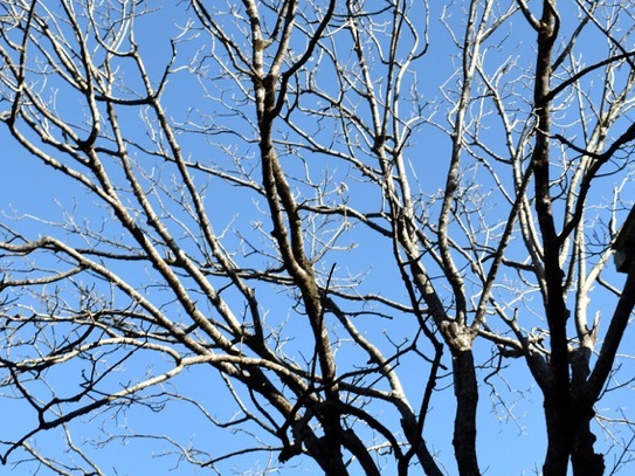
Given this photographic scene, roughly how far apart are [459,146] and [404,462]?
3.45m

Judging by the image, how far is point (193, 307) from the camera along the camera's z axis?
8.78 meters

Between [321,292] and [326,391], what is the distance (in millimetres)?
768

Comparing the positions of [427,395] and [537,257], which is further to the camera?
[537,257]

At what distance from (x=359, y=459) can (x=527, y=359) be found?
58.3 inches

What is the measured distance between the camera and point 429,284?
9.56 m

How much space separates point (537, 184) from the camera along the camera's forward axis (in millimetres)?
7556

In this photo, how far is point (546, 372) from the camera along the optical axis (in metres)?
8.87

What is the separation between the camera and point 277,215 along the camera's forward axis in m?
8.65

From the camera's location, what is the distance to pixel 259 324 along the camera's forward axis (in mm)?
8707

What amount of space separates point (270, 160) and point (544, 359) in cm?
242

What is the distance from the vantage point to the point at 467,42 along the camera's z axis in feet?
34.6

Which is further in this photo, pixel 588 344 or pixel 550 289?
pixel 588 344

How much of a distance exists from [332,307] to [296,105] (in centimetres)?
169

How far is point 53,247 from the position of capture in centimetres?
911

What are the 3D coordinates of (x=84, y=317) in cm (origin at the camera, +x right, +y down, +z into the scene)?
(-156, 53, 883)

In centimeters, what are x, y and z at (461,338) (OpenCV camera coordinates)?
(103, 72, 948)

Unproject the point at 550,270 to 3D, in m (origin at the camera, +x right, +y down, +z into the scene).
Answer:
(1.31, 0.18, 7.49)

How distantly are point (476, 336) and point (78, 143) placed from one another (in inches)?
132

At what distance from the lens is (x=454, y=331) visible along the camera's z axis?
948 centimetres
